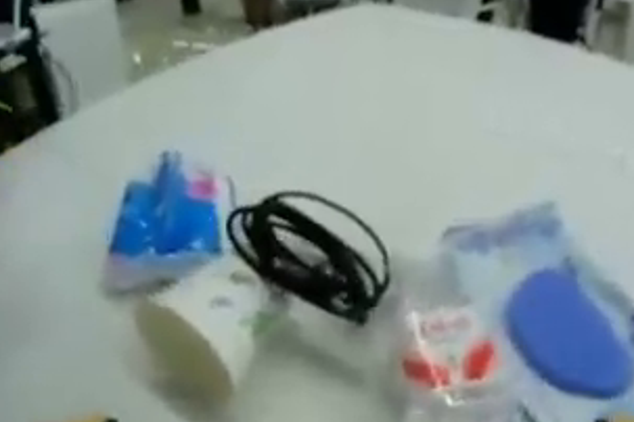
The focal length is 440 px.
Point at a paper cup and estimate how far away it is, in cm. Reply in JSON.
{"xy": [204, 329], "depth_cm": 20.1}
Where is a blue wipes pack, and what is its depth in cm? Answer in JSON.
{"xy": [563, 339], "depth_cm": 25.3}
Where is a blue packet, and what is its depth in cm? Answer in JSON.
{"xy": [160, 218], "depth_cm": 32.5}
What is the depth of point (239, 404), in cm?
23.4
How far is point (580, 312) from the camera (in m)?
0.272
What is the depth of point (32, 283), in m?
0.300
